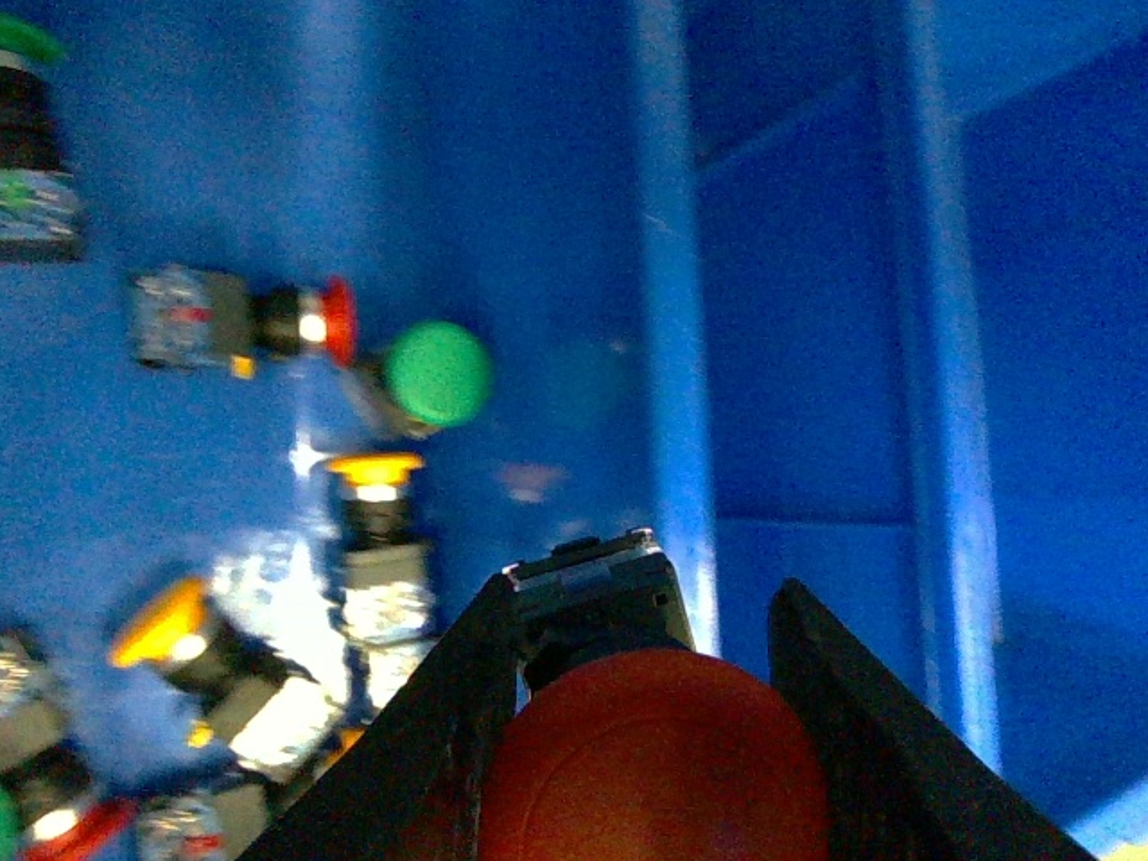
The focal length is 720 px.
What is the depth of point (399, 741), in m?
0.068
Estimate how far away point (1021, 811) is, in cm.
6.2
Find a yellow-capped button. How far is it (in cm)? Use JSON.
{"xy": [173, 617], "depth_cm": 25.2}
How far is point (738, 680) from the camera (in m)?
0.078
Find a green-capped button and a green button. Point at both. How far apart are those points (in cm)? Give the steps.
Green-capped button: pixel (45, 52), depth ≈ 25.5 cm
Green button: pixel (440, 368), depth ≈ 25.5 cm
Gap in the image plane ≈ 18.2 cm
Depth gap = 25.5 − 25.5 = 0.0 cm
Distance = √(gap in the image plane² + depth gap²) = √(18.2² + 0.0²) = 18.2 cm
